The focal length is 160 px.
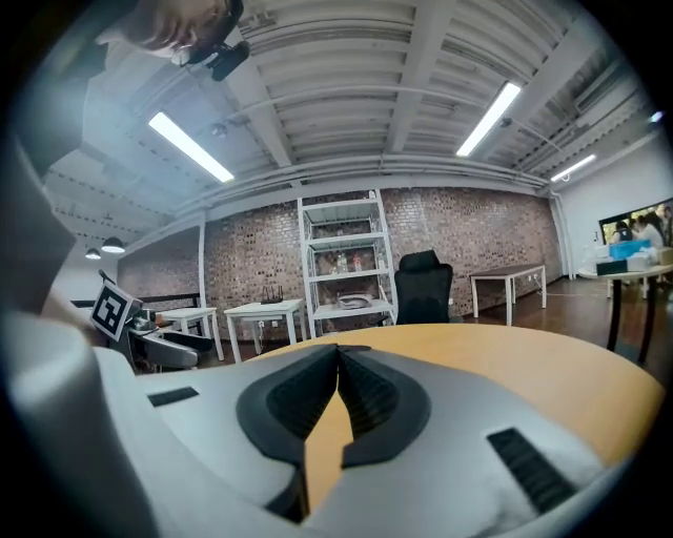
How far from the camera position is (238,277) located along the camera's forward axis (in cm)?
245.7

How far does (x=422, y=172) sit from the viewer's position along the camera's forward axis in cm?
235.5

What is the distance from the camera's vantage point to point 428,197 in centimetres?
235.1

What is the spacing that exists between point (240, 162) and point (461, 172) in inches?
146.86

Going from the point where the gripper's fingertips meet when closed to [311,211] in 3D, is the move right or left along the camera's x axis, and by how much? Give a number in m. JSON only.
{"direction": "left", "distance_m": 0.299}

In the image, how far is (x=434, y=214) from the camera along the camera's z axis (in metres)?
2.317

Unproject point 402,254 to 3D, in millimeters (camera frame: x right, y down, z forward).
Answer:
(979, -170, 2297)

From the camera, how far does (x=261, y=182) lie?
7.006ft

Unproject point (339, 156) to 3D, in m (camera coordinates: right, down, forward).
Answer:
(0.032, -1.808, 2.310)

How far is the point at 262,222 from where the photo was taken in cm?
251.3

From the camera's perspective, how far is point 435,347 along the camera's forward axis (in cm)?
40.5

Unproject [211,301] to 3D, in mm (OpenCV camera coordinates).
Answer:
(-2285, 640, 2436)

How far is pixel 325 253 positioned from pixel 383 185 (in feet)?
4.833

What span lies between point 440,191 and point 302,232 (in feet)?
8.037

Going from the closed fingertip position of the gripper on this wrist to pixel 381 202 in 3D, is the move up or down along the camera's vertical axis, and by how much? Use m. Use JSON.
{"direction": "up", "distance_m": 0.796}

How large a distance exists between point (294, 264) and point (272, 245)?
503 mm

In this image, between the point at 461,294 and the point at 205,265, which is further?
the point at 205,265

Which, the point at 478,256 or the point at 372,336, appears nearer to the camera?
the point at 372,336

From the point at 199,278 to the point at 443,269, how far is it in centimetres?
355.7

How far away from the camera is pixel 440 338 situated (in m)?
0.446

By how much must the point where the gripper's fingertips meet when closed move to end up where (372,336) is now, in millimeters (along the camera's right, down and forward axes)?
(146, 223, 477)

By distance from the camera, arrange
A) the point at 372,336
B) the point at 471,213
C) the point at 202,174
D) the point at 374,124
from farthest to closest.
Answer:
the point at 471,213, the point at 202,174, the point at 374,124, the point at 372,336

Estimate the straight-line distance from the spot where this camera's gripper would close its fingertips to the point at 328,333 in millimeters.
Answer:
2318

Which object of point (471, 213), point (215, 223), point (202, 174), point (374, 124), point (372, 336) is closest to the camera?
point (372, 336)

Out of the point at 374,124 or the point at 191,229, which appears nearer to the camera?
the point at 374,124

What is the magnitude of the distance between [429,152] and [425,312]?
2.759 metres

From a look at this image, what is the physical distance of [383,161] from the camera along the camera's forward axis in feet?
6.633
